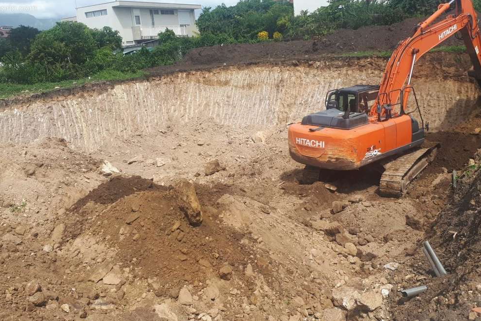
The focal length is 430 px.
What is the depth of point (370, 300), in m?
5.633
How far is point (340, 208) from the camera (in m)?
8.609
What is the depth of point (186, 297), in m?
5.926
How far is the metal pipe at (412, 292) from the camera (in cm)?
521.9
